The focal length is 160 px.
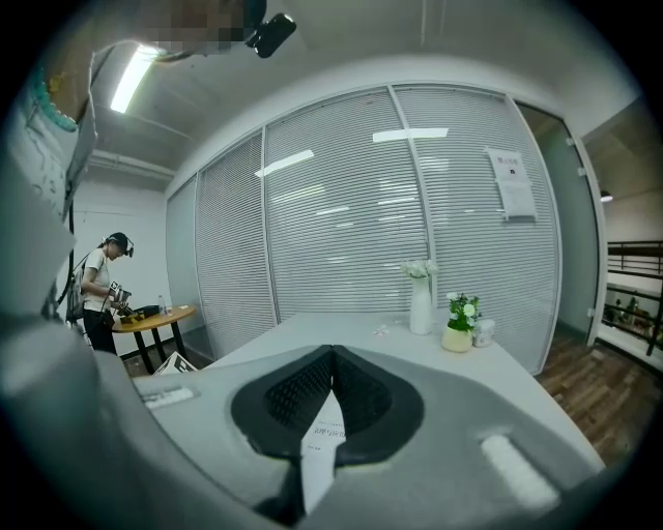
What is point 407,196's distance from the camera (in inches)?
33.52

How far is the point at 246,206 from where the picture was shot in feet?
3.913

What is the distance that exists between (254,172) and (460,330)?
166.8 cm

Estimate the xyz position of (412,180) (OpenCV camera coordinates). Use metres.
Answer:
(0.495, -0.514, 0.834)

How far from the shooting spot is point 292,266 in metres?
1.090

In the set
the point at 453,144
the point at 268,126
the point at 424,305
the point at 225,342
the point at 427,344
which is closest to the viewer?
the point at 427,344

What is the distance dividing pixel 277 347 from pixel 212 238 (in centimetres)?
136.0

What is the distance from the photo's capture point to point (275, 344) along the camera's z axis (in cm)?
62.7

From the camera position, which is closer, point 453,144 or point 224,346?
point 453,144

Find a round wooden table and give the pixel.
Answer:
(156, 320)

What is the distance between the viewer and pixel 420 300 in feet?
1.880

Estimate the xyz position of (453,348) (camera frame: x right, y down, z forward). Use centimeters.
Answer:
(39.6, 27.7, 40.0)

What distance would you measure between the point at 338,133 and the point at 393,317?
1.297 m

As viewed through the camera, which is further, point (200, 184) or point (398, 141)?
point (200, 184)

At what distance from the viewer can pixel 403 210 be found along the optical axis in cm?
86.5

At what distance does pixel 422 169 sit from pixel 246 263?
1465 mm

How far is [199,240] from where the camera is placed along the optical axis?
141.6cm

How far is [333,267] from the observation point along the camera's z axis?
100.6cm
